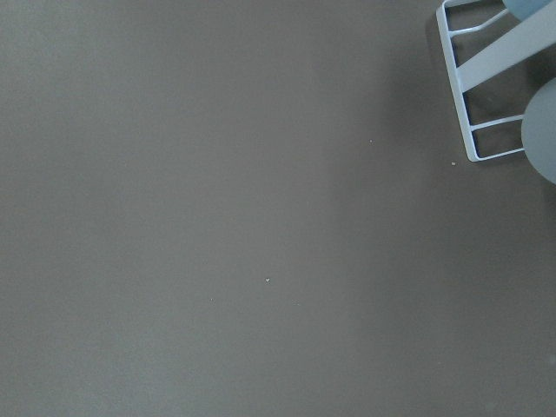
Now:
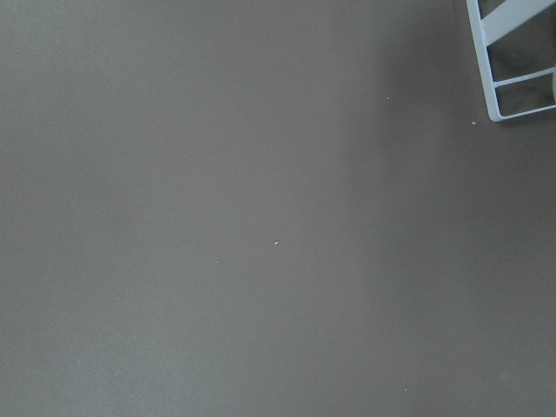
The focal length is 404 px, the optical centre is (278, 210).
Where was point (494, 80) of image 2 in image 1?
[471, 124]
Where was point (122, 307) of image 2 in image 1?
[121, 343]
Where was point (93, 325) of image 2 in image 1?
[93, 360]
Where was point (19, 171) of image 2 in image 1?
[23, 214]
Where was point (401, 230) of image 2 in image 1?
[387, 266]
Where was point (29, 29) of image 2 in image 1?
[33, 80]
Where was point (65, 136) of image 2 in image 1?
[67, 181]
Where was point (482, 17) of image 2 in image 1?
[458, 66]
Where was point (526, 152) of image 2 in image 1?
[504, 190]
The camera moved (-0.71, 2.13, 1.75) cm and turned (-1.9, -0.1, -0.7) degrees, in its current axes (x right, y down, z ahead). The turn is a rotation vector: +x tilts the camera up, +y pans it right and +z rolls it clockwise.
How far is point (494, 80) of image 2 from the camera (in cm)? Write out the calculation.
Same point in image 1: (471, 124)
Lens distortion: small
With the camera's turn undone = (471, 124) rotated by (1.9, 0.1, 0.7) degrees = (474, 112)
Parallax in y = 112 - 80 = 32 px
Pixels from centre = 112 - 210 = -98 px
Depth = (focal length × move down - pixels from centre × move ahead) / parallax = (404 × 2.13 - (-98) × 1.75) / 32 = (860.52 - (-171.5)) / 32 = 1032.02 / 32 = 32.3 cm
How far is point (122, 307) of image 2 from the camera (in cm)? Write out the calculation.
Same point in image 1: (121, 343)
Lens distortion: small
With the camera's turn undone = (121, 343) rotated by (1.9, 0.1, 0.7) degrees = (122, 326)
Parallax in y = 326 - 307 = 19 px
Pixels from centre = 326 - 210 = 116 px
Depth = (focal length × move down - pixels from centre × move ahead) / parallax = (404 × 2.13 - 116 × 1.75) / 19 = (860.52 - 203) / 19 = 657.52 / 19 = 34.6 cm
